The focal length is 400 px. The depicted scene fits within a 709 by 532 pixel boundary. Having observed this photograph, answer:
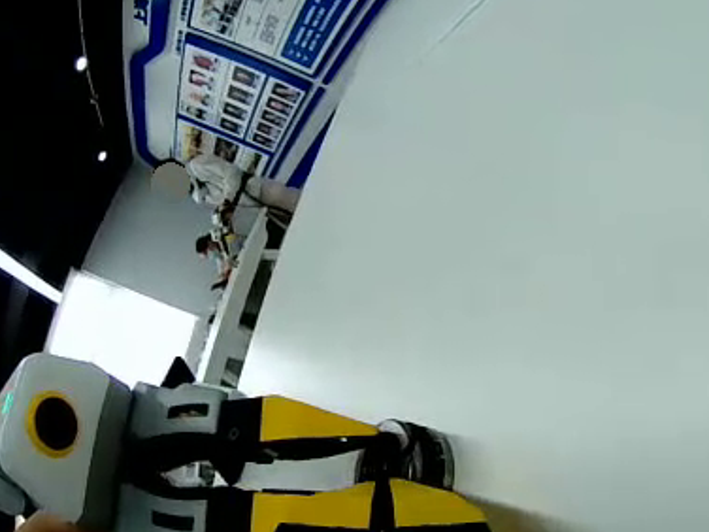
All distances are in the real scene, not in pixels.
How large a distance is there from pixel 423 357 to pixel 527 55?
174mm

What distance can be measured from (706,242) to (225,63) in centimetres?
306.1

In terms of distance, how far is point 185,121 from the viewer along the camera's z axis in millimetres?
3242

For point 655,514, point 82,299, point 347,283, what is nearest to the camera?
point 655,514

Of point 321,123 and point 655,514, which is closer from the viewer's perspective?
point 655,514

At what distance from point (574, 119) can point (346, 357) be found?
0.191 meters

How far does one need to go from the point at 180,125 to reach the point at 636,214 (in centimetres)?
386.2

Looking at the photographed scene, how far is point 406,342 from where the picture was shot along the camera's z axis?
191mm

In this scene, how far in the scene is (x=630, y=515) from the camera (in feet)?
0.197

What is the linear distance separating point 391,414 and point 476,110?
0.587ft

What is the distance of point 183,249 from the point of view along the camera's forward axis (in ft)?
13.252

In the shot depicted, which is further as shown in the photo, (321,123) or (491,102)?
(321,123)

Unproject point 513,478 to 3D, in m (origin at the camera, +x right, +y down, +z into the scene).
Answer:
(0.046, 0.062, 0.098)

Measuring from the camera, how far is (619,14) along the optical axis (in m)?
0.122

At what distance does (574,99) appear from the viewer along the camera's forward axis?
13.8cm

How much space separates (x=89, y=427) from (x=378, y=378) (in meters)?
0.145

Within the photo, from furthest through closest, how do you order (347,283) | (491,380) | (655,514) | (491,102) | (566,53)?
(347,283) > (491,102) > (566,53) > (491,380) > (655,514)

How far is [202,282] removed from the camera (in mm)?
4035

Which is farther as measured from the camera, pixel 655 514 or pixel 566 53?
pixel 566 53

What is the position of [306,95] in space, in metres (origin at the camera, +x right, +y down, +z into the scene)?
(-0.367, -1.263, 2.744)

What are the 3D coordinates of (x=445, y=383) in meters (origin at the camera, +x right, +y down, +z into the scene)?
(0.035, 0.046, 0.148)

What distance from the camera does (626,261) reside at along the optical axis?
92mm

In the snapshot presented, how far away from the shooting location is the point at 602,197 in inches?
4.29
